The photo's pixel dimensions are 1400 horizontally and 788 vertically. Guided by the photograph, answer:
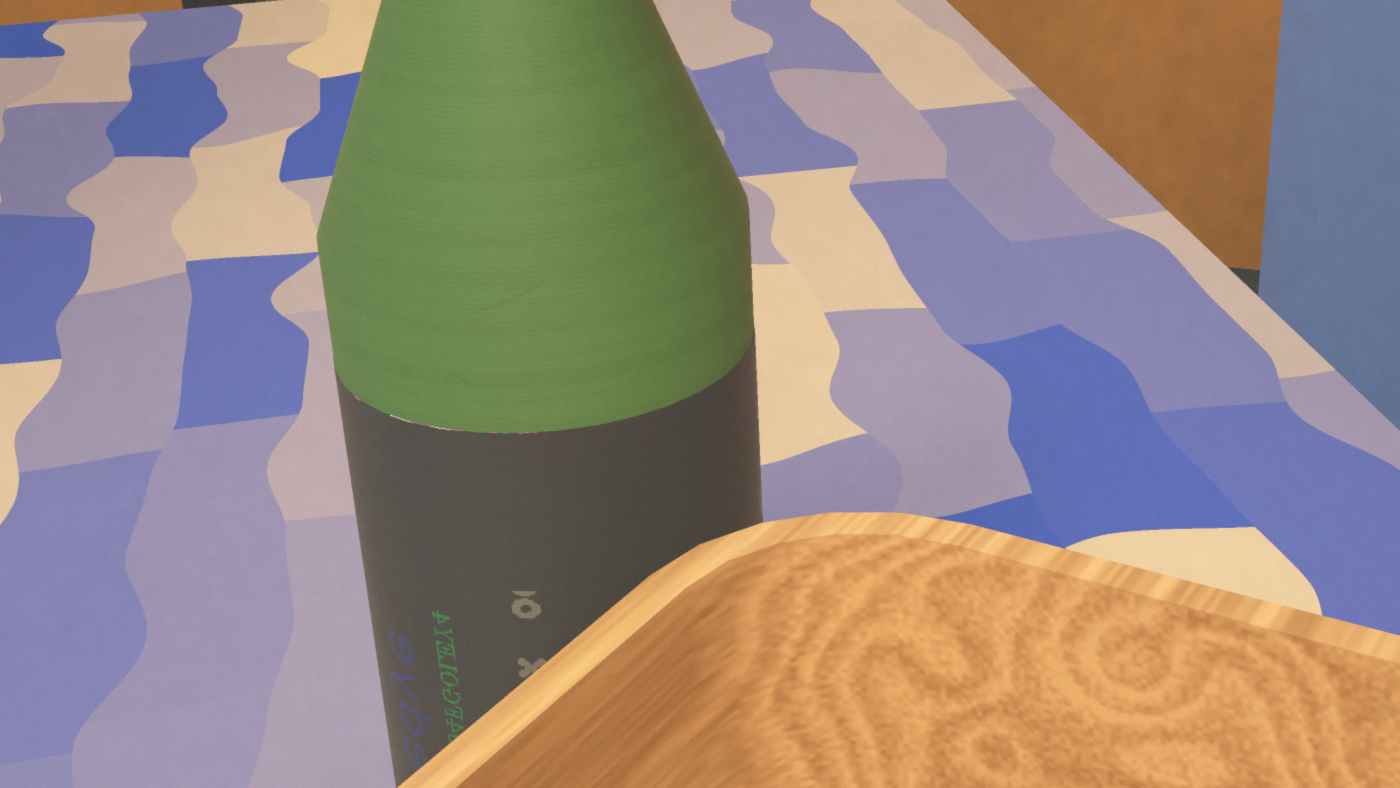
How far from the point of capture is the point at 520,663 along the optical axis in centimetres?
23.2

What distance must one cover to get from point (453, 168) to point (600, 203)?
1.6cm

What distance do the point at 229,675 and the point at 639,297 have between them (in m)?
0.163

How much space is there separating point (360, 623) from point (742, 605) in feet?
0.552

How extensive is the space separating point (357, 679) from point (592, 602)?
12.6cm

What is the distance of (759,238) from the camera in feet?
1.689

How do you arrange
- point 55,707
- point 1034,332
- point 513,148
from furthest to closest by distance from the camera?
point 1034,332 > point 55,707 > point 513,148

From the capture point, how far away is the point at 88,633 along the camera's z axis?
0.360m

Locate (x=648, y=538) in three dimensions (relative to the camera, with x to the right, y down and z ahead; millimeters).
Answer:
(-6, 17, 227)

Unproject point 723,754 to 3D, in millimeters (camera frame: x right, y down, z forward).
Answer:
(2, 38, 210)

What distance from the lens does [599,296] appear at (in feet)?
0.696

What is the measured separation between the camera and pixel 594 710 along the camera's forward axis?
18.7cm

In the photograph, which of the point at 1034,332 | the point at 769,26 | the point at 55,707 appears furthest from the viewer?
the point at 769,26

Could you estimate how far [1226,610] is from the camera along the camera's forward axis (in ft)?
0.620

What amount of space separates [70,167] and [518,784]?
1.510ft

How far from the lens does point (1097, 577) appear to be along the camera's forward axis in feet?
0.641

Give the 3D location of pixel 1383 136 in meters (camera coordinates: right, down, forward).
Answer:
(0.449, -0.169, 1.298)

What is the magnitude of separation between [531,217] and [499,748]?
0.061 meters

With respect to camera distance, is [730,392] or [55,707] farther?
[55,707]

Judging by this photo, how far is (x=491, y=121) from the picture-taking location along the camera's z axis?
209 mm

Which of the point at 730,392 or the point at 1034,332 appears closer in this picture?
the point at 730,392

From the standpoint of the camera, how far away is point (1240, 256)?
110.60 inches
